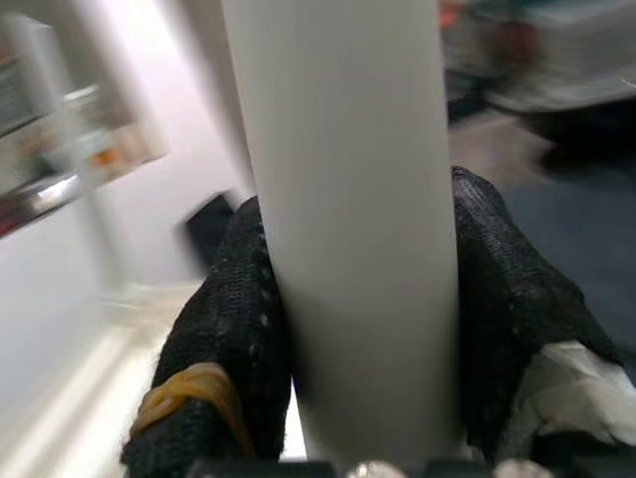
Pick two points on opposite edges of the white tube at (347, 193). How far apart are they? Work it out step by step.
Real size ≈ 2.6 cm
Opposite edges: (261, 200), (449, 186)
Size in the image = √((449 - 261)² + (200 - 186)²) = 189 px
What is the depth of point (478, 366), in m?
0.062
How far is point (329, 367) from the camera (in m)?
0.067
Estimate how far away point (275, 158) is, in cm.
6.0
